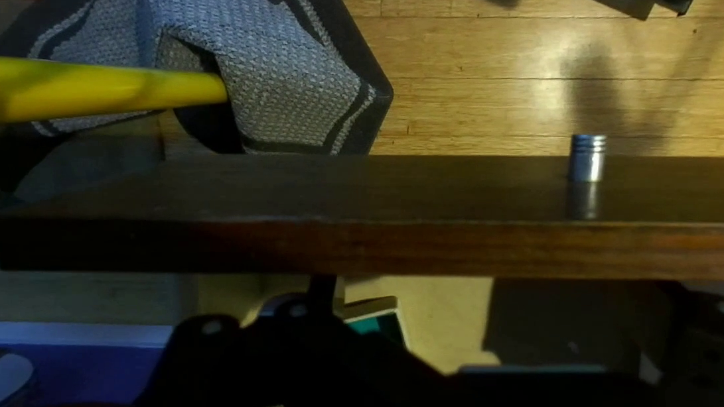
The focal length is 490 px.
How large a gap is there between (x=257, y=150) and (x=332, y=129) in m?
0.186

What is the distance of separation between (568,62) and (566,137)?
0.586 feet

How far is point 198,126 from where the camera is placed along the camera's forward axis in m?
1.214

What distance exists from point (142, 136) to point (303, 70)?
1.557ft

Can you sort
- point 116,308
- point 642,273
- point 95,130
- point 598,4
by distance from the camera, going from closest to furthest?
point 642,273
point 598,4
point 95,130
point 116,308

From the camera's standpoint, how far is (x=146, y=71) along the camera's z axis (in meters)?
0.753

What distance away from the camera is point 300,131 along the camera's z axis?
1.167 metres

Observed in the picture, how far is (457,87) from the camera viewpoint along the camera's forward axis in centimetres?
119.0

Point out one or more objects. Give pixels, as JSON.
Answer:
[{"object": "small cylindrical silvery knob", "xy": [587, 158]}]

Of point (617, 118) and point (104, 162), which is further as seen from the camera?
point (104, 162)

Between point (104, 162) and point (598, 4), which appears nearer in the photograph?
point (598, 4)

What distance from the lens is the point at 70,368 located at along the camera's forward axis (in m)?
1.294

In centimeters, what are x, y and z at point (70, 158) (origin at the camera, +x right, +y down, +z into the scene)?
(-74.1, -11.6, 127.2)

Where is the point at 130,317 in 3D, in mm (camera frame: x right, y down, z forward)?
(-672, 332, 1441)

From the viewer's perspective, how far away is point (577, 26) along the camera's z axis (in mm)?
1129

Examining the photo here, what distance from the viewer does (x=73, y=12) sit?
1.132 meters

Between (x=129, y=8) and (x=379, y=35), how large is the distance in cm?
55.5

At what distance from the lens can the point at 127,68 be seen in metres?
0.709
